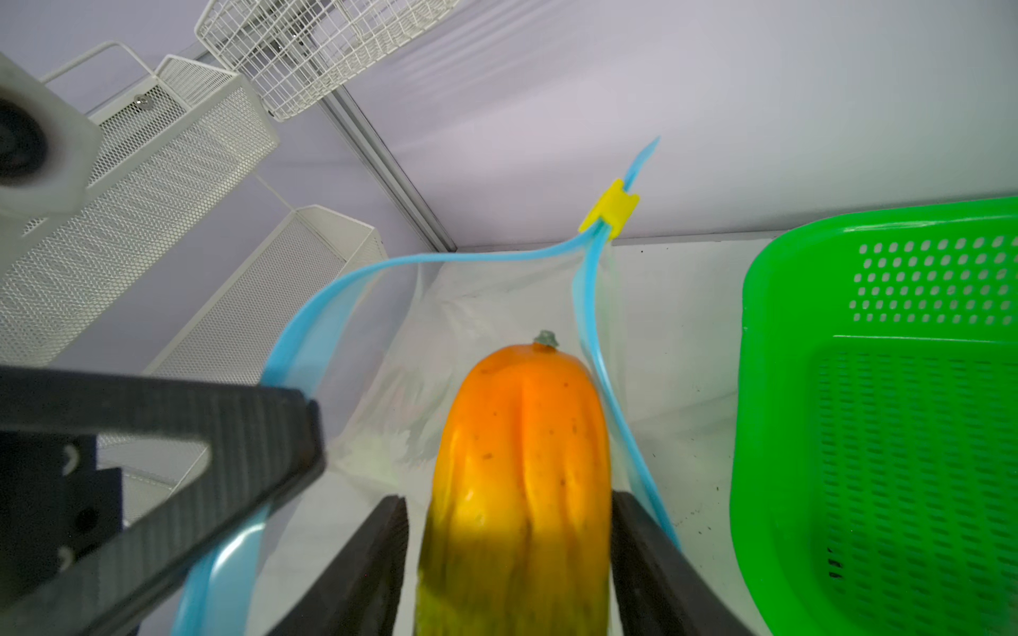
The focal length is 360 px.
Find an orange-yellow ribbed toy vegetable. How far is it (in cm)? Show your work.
Pixel: (517, 531)
Opposite edges: (433, 482), (610, 487)
Size in pixels = sqrt((610 - 433)^2 + (487 - 482)^2) = 177 px
True size ≈ 4.1 cm
Depth = focal length * true size / size in pixels = 360 * 4.1 / 177 = 8.3 cm
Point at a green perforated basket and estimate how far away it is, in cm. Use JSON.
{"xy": [875, 480], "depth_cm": 23.7}
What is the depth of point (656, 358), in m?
0.361
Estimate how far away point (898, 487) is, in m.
0.230
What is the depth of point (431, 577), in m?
0.078
